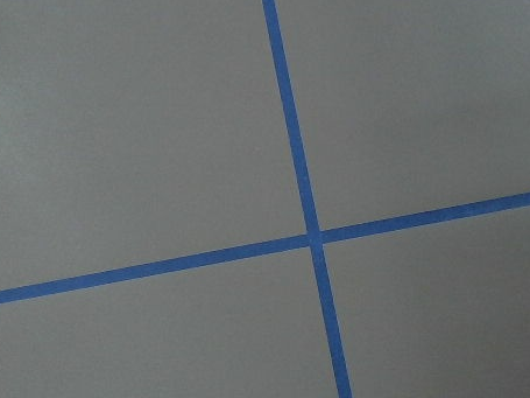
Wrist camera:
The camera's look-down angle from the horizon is 83°.
